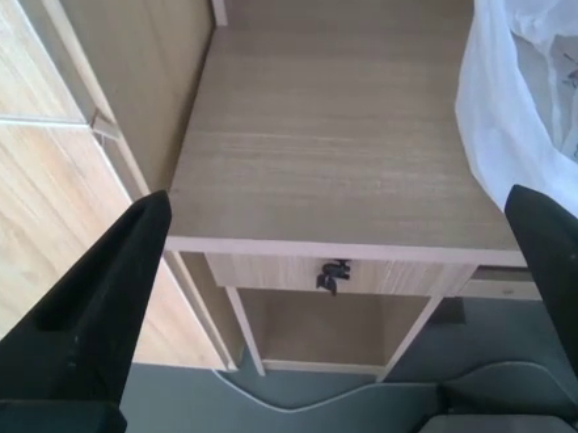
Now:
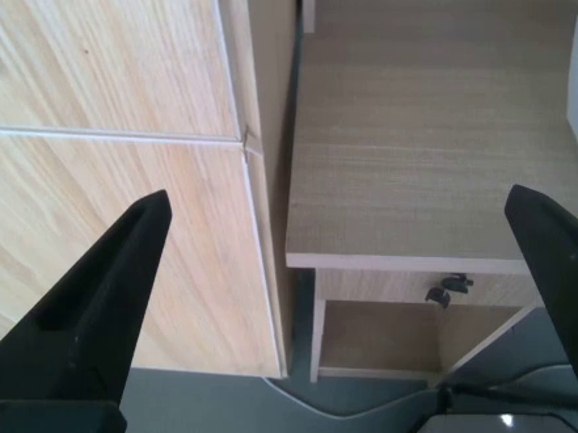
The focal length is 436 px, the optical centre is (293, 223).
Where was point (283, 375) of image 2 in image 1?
[231, 368]
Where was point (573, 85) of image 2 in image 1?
[461, 76]
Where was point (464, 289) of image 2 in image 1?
[345, 275]
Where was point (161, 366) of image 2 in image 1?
hidden
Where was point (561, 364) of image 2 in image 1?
[512, 360]
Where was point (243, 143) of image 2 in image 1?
[90, 126]
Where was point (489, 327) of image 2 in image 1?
[411, 318]
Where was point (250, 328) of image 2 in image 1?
[175, 317]
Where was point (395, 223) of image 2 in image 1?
[270, 208]
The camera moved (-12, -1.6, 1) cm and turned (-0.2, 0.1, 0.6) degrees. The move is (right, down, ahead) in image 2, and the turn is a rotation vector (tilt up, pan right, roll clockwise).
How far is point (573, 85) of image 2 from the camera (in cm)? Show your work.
Same point in image 1: (461, 76)
Lens distortion: small
Without the rotation = (461, 76) rotated by (0.2, -0.1, -0.6) degrees = (459, 73)
Disparity in x = 459 - 573 = -114 px
Pixels from centre = 459 - 293 = 166 px
Depth = (focal length · move right - pixels from centre · move ahead) / disparity = (436 · (-12) - 166 · 1) / (-114) = (-5232 - 166) / (-114) = -5398 / (-114) = 47.4 cm
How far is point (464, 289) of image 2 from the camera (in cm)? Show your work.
Same point in image 1: (345, 275)
Lens distortion: small
Without the rotation = (345, 275) rotated by (0.2, -0.1, -0.6) degrees = (345, 273)
Disparity in x = 345 - 464 = -119 px
Pixels from centre = 345 - 293 = 52 px
Depth = (focal length · move right - pixels from centre · move ahead) / disparity = (436 · (-12) - 52 · 1) / (-119) = (-5232 - 52) / (-119) = -5284 / (-119) = 44.4 cm
